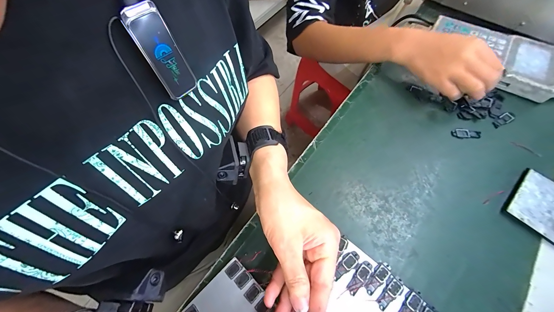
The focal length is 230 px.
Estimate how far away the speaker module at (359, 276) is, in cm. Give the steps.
Edges: (368, 261), (351, 294)
Actual size ≈ 4.2 cm
Apparent size = √((368 − 351)² + (294 − 261)²) = 37 px
Distance from the camera = focal length × actual size ÷ apparent size = 230 × 4.2 ÷ 37 = 26.1 cm
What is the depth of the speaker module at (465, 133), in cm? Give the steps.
Edges: (451, 133), (481, 133)
Actual size ≈ 4.6 cm
Apparent size = 481 − 451 = 30 px
Distance from the camera = focal length × actual size ÷ apparent size = 230 × 4.6 ÷ 30 = 35.3 cm
